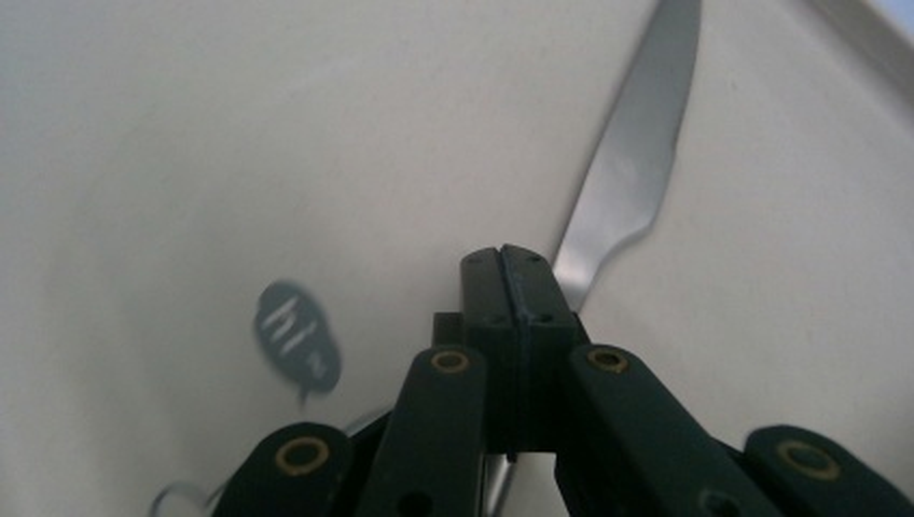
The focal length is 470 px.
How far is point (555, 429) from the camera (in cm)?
7.7
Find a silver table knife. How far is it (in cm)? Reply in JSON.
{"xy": [632, 162], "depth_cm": 13.1}
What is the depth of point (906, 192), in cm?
12.6
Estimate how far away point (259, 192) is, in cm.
13.1
